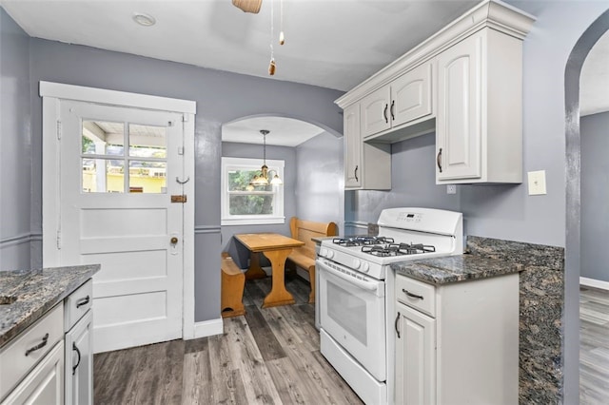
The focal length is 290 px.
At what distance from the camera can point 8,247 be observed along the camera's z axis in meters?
1.91

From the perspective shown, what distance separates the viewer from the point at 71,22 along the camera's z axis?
2039 millimetres

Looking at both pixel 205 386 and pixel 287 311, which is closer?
pixel 205 386

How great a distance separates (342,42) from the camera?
225cm

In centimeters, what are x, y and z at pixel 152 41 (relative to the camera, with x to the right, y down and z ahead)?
(-120, -127, 227)

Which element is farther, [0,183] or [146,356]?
[146,356]

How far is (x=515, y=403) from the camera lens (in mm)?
1603

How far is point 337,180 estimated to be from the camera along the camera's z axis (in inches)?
159

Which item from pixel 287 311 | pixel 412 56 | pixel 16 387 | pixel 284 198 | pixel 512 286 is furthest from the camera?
pixel 284 198

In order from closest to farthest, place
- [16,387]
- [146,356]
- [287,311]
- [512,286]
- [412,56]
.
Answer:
[16,387], [512,286], [412,56], [146,356], [287,311]

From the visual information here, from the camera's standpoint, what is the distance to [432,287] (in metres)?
1.41

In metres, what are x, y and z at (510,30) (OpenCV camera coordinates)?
(1.15, -0.96, 1.60)

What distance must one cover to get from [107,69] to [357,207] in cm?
269

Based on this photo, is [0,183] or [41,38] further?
[41,38]

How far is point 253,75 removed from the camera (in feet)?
9.39

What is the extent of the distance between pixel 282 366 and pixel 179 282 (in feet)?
3.84

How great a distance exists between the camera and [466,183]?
1819 millimetres

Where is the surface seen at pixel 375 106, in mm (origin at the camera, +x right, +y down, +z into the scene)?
(590, -803, 2391)

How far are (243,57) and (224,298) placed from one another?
245cm

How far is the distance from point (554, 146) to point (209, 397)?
2.52 m

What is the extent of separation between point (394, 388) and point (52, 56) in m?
3.40

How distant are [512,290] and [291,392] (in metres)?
1.50

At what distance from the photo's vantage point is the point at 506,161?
5.29 ft
